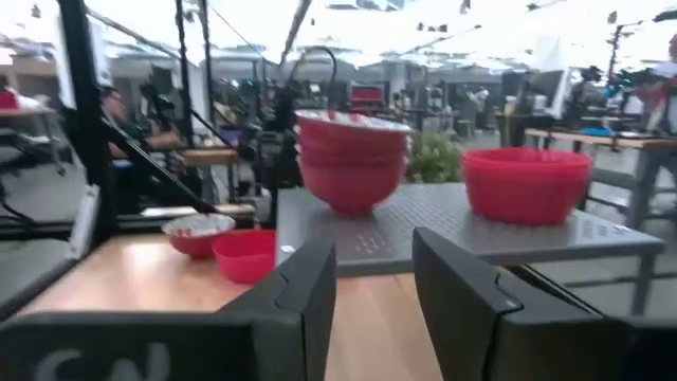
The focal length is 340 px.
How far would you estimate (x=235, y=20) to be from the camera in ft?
11.529

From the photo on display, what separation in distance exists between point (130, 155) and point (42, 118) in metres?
4.128

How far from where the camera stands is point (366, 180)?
1.123 feet

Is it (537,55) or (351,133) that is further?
(537,55)

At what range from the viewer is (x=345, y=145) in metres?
0.328

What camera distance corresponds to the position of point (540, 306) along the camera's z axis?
2.37 inches

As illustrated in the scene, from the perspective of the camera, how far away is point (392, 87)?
4.243 meters

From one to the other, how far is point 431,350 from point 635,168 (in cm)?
322.2

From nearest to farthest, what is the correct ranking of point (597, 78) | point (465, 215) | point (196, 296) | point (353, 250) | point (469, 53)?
point (353, 250)
point (465, 215)
point (196, 296)
point (597, 78)
point (469, 53)

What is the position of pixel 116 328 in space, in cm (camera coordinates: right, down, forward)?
(-2.2, 1.4, 3.4)

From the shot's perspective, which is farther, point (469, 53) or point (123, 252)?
point (469, 53)

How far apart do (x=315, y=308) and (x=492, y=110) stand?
4807 mm

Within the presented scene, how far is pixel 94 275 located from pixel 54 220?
0.297 meters

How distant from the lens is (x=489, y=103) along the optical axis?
169.96 inches

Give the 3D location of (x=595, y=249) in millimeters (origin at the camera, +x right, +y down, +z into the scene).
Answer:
(218, 49, 287)

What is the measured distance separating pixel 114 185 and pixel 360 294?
0.570 meters

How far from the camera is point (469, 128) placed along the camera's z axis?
4.347 metres

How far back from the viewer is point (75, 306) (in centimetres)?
48.8

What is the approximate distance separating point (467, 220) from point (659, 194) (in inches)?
138.24

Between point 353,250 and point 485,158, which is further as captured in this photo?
point 485,158

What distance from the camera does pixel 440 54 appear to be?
4230 mm

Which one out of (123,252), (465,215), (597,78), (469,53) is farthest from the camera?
(469,53)

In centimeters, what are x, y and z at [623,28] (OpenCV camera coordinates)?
(278.9, -159.4, 330.5)
